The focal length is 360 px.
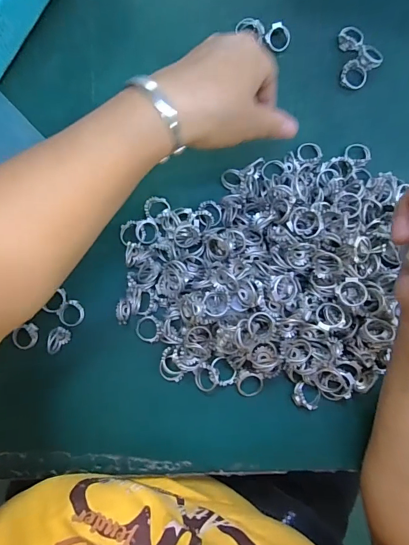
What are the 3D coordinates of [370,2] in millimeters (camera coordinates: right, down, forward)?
(159, -258, 343)

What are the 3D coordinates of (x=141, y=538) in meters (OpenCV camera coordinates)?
(-0.037, 0.154, 0.206)

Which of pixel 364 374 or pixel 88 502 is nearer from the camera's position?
pixel 88 502

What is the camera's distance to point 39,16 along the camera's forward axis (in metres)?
0.335

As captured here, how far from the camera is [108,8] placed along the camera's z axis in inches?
13.53

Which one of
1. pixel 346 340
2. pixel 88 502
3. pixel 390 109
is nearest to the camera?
pixel 88 502

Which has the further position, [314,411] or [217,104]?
[314,411]

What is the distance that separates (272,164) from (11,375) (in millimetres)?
287

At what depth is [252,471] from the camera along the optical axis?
28.3 cm

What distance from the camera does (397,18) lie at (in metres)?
0.335

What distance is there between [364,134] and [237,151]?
4.43 inches

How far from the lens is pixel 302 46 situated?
33.4 centimetres

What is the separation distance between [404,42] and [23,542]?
464mm

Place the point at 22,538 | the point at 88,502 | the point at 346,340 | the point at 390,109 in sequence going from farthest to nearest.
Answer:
the point at 390,109, the point at 346,340, the point at 88,502, the point at 22,538

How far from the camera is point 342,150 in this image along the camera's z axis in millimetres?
315

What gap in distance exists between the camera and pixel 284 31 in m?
0.330

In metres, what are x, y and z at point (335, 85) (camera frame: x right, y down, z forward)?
(0.121, -0.173, 0.330)

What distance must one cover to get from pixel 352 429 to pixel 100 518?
197 mm

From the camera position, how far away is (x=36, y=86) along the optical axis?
33.4cm

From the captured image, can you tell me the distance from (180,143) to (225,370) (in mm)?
180

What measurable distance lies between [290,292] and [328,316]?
1.35 inches

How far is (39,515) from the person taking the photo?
197 millimetres

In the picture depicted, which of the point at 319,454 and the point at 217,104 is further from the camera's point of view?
the point at 319,454
